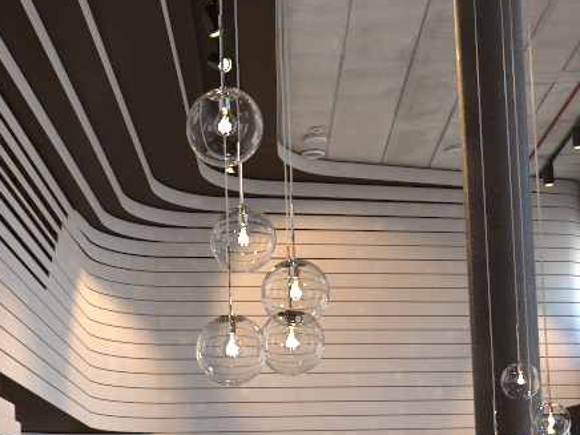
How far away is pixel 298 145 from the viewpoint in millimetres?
14234

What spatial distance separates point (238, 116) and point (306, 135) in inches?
446

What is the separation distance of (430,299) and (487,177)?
8.43 meters

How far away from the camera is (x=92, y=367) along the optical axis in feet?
43.5

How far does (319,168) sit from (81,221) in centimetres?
312

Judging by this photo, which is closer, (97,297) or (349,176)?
(97,297)

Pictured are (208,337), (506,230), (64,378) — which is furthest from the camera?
(64,378)

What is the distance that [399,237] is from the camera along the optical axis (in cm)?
1528

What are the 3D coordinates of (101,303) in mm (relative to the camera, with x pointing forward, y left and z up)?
(13727, 2202, -988)

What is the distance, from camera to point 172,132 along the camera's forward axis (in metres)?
12.4

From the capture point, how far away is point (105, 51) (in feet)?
34.3

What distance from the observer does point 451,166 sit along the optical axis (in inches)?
604

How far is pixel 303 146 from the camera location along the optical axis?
14.3m

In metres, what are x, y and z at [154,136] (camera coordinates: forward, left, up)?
(12.53, 1.41, 0.83)

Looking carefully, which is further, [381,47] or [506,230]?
[381,47]

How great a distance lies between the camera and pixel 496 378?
258 inches

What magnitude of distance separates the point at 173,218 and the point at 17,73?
5018 millimetres

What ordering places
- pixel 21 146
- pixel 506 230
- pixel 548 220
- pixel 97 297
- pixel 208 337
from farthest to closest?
pixel 548 220 > pixel 97 297 > pixel 21 146 > pixel 506 230 > pixel 208 337

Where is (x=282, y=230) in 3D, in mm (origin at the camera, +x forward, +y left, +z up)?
(14913, 94, -171)

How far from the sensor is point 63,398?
37.2 ft

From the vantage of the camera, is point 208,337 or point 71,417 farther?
point 71,417

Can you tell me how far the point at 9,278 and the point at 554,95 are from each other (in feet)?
21.4

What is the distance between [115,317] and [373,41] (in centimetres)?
460
